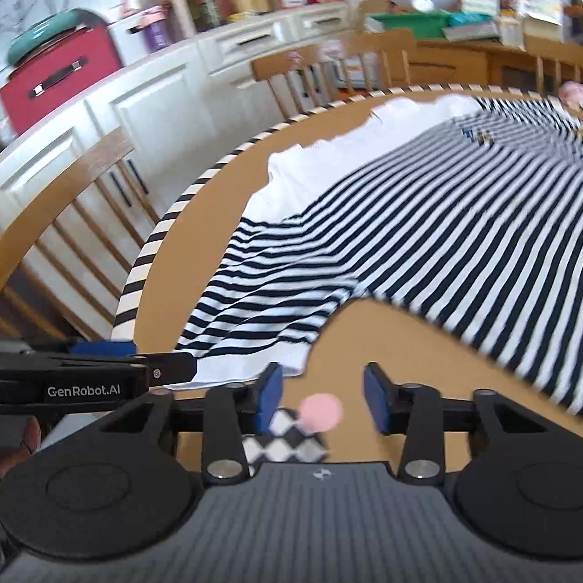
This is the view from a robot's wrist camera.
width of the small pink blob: 0.026 m.
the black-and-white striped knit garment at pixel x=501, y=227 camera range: 0.266 m.
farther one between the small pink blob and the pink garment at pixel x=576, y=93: The pink garment.
